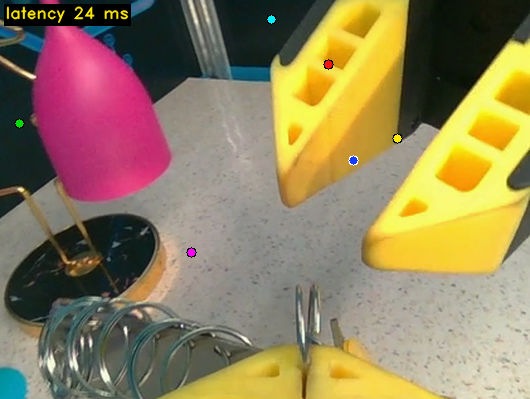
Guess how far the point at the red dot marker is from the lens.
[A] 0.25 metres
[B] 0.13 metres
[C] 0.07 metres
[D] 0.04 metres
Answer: B
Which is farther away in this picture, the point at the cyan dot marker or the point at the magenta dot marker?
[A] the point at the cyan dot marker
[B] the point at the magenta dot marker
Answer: A
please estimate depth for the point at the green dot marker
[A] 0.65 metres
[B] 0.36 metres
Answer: A
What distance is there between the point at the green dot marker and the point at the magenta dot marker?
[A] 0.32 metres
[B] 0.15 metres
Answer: A
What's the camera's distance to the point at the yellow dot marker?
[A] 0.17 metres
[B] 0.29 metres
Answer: A
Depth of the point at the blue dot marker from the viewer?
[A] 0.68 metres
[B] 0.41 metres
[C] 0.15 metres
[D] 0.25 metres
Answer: C
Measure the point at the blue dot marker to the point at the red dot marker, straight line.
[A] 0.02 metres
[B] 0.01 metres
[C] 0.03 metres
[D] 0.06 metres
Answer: C
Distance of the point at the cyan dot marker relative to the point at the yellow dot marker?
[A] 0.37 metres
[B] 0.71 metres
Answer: B
